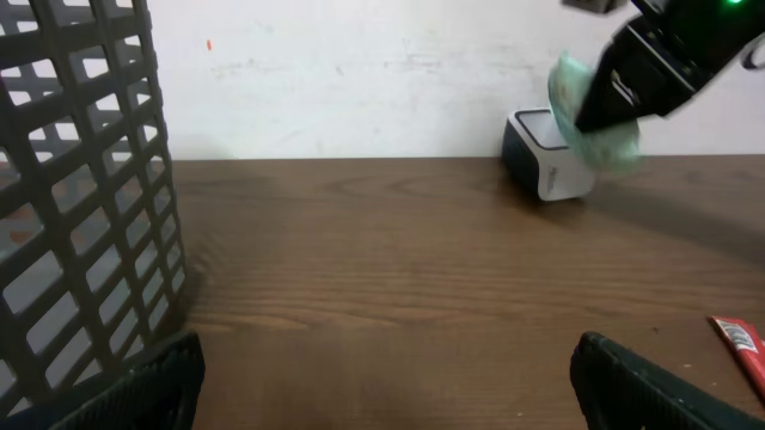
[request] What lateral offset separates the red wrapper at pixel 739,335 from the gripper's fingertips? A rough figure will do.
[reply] Probably 29 cm to the right.
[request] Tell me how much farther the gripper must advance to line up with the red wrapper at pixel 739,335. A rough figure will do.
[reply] Looks like 17 cm.
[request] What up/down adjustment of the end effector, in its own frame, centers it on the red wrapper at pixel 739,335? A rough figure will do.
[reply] It's 15 cm down.
